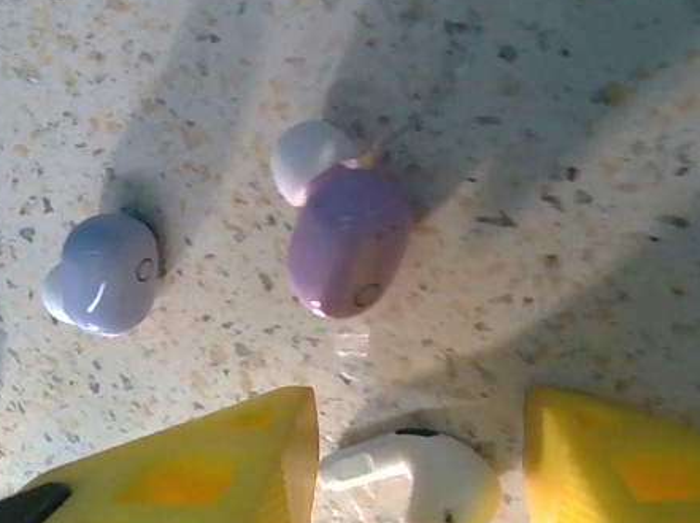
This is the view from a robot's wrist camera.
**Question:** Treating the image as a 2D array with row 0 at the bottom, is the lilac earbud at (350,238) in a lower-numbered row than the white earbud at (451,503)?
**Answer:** No

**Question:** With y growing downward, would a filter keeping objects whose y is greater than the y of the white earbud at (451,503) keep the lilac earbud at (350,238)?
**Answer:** No

